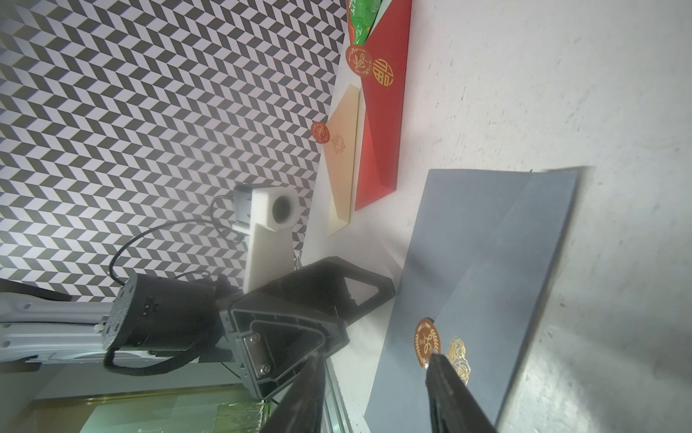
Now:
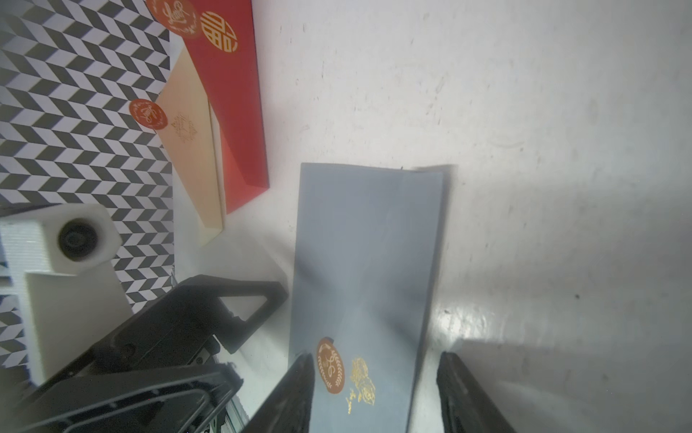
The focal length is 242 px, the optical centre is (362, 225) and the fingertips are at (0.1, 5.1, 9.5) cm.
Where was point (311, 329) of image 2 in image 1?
[413, 314]
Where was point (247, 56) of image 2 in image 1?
[398, 88]
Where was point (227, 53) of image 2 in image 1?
[385, 87]
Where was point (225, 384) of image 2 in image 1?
[337, 336]
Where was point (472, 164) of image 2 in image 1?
[612, 165]
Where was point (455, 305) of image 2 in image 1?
[574, 300]
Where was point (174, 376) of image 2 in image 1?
[309, 314]
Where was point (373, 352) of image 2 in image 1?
[473, 336]
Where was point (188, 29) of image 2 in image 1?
[365, 71]
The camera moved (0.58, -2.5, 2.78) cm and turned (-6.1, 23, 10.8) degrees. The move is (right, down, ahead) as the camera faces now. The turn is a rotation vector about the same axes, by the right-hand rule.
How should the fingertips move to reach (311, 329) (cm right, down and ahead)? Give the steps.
Match in image 1: (413, 314)
Lens distortion: small
With the camera's turn undone = (413, 314) rotated by (6.1, -23, -10.8) degrees = (328, 283)
Disparity in y = 283 - 329 = -46 px
Pixels from centre = 283 - 225 = 58 px
Depth = (focal length * move down - pixels from centre * move ahead) / disparity = (242 * (-2.5) - 58 * 2.78) / (-46) = (-605 - 161.24) / (-46) = -766.24 / (-46) = 16.7 cm
Right of the camera: about -3.5 cm
Down from the camera: about 6.7 cm
Offset = (right, down, depth) - fingertips = (-3.5, 6.7, 16.7) - (0.1, 5.1, 9.5) = (-3.6, 1.6, 7.2) cm
Between the fingers? no
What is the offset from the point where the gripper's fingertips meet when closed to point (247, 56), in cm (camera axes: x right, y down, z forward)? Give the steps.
Match in image 1: (398, 88)
Lens distortion: small, but non-square pixels can throw off triangulation
Depth: about 18.8 cm
Right of the camera: about -9.0 cm
Down from the camera: about -12.3 cm
Offset = (right, down, depth) - fingertips = (-9.0, -12.3, 18.8) - (0.1, 5.1, 9.5) = (-9.1, -17.4, 9.3) cm
Between the fingers? no
